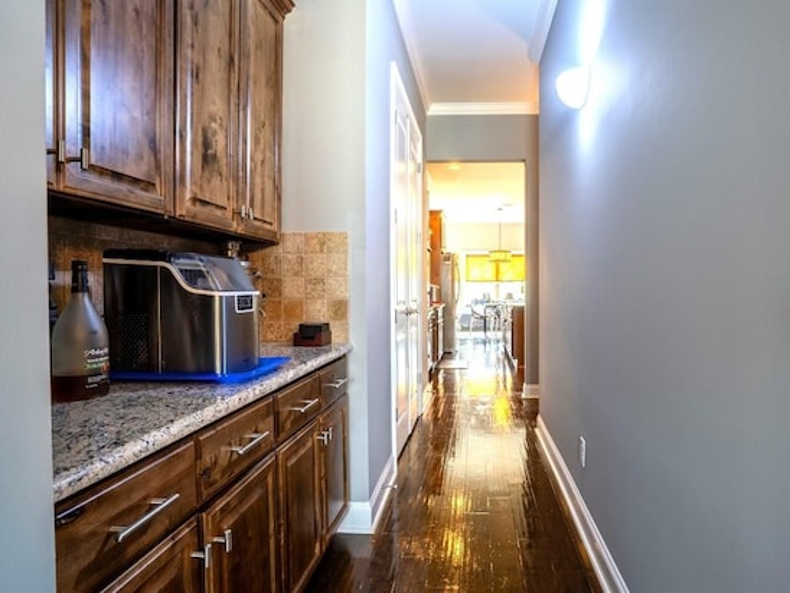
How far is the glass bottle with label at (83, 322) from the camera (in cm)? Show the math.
Opposite edges: (81, 260), (80, 400)
Physical size ≈ 33.1 cm
Size in pixels = √((81 - 80)² + (400 - 260)²) = 140 px
Focal length ≈ 450 px
Depth = focal length · physical size / size in pixels = 450 · 33.1 / 140 = 106.4 cm
